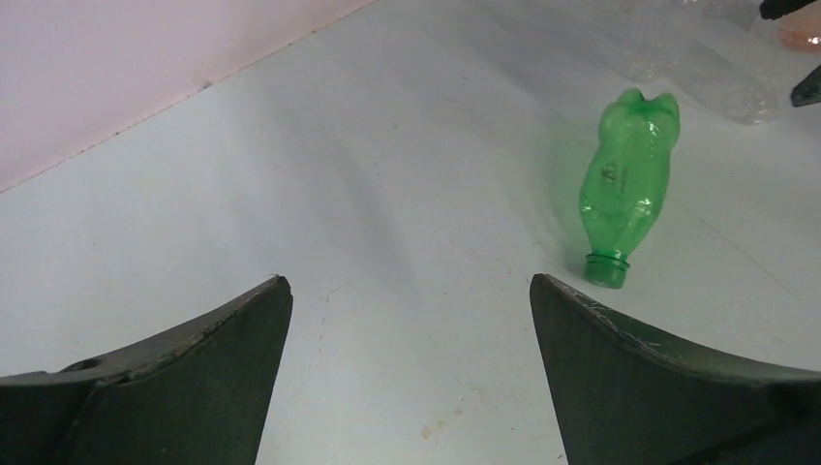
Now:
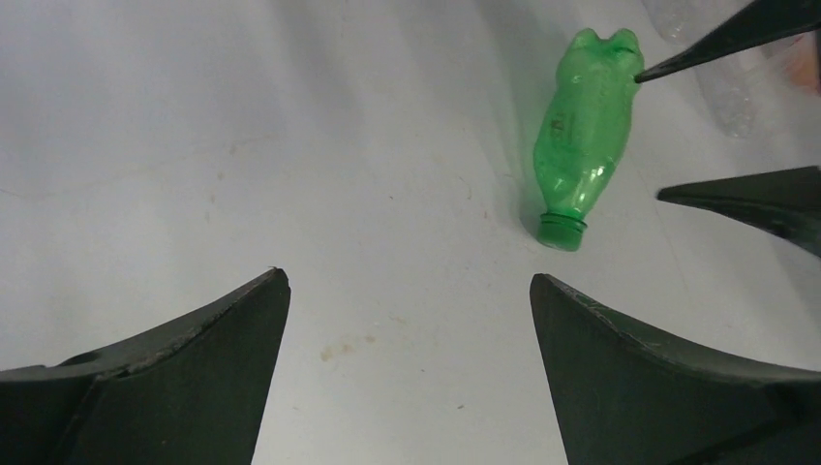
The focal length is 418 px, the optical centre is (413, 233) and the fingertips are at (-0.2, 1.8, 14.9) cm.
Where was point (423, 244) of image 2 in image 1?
[482, 320]
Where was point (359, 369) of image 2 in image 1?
[456, 440]
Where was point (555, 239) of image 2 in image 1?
[599, 277]
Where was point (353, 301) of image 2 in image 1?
[437, 382]
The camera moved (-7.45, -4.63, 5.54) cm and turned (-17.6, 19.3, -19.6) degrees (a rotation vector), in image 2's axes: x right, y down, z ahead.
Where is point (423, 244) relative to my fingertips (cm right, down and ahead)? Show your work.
Match in image 1: (482, 320)
Lens distortion: small
With the camera's turn undone = (482, 320) rotated by (17.6, -19.3, 19.6) degrees = (331, 185)
Shift in x = 331 - 423 = -92 px
Pixels from centre = 331 - 413 = -82 px
Depth = (focal length × move right - pixels from centre × move ahead) / shift = (418 × (-7.45) - (-82) × 5.54) / (-92) = (-3114.1 - (-454.28)) / (-92) = -2659.82 / (-92) = 28.9 cm
Right of the camera = (x - centre x) × depth / focal length = (423 - 413) × 28.9 / 418 = 0.7 cm
Down from the camera = (y - centre y) × depth / focal length = (244 - 233) × 28.9 / 418 = 0.8 cm
From the fingertips = (right, down, depth) - fingertips = (0.7, 0.8, 28.9) - (-0.2, 1.8, 14.9) = (0.9, -1.0, 14.0) cm
If I closed now, would that point be between the fingertips? no
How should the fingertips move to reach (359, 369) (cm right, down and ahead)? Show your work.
Match in image 1: (456, 440)
Lens distortion: small
With the camera's turn undone = (456, 440) rotated by (17.6, -19.3, 19.6) degrees = (269, 283)
Shift in x = 269 - 359 = -90 px
Pixels from centre = 269 - 413 = -144 px
Depth = (focal length × move right - pixels from centre × move ahead) / shift = (418 × (-7.45) - (-144) × 5.54) / (-90) = (-3114.1 - (-797.76)) / (-90) = -2316.34 / (-90) = 25.7 cm
Right of the camera = (x - centre x) × depth / focal length = (359 - 413) × 25.7 / 418 = -3.3 cm
Down from the camera = (y - centre y) × depth / focal length = (369 - 233) × 25.7 / 418 = 8.4 cm
From the fingertips = (right, down, depth) - fingertips = (-3.3, 8.4, 25.7) - (-0.2, 1.8, 14.9) = (-3.1, 6.6, 10.8) cm
If I closed now, would that point be between the fingertips? no
